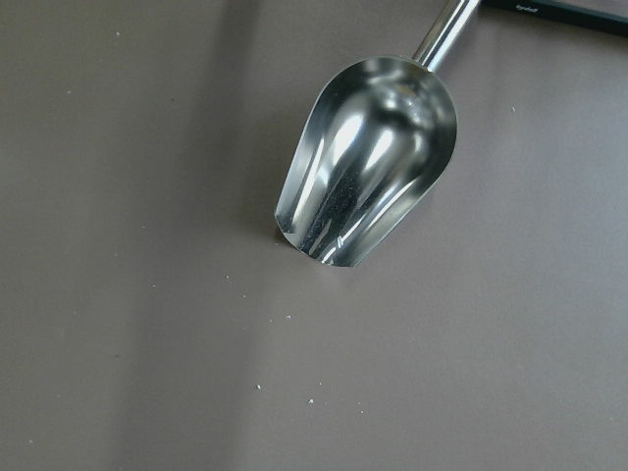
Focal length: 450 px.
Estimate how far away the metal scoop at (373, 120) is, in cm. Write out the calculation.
Physical size ≈ 9.5 cm
Endpoints: (317, 99), (453, 151)
Size in pixels = sqrt((453 - 317)^2 + (151 - 99)^2) = 146 px
Depth = focal length * physical size / size in pixels = 450 * 9.5 / 146 = 29.3 cm
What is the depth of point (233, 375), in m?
0.333
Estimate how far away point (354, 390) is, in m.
0.333
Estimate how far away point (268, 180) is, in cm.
33.6
